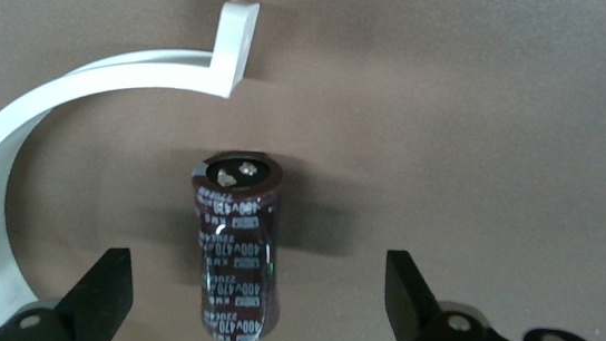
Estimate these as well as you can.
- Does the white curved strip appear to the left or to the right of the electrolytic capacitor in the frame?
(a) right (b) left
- (b)
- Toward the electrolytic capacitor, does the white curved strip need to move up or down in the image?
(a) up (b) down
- (b)
